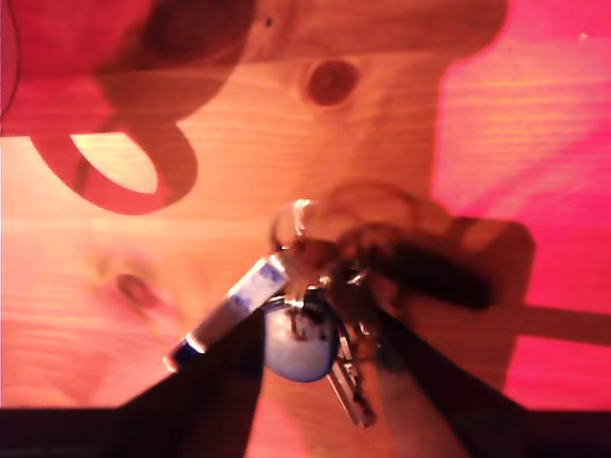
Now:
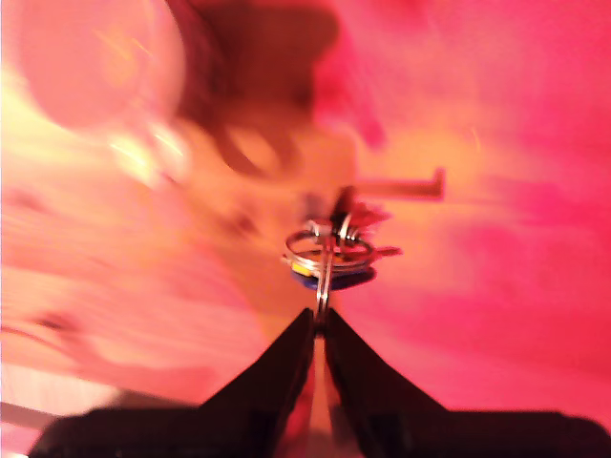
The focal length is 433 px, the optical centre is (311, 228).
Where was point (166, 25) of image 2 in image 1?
out of view
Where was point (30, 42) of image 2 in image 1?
out of view
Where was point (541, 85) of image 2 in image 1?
out of view
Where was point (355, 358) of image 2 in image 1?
on the gripper
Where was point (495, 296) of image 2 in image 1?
out of view
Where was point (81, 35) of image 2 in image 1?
out of view
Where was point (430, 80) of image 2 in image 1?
out of view
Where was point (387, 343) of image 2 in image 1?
out of view
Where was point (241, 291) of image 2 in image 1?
hidden
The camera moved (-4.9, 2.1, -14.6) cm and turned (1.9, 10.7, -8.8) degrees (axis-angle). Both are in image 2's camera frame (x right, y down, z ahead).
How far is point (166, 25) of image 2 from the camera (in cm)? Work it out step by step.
Same point in image 1: out of view, so can't triangulate
Depth ≈ 19.1 cm
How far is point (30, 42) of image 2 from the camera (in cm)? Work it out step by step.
Same point in image 1: out of view, so can't triangulate
Depth ≈ 20.4 cm
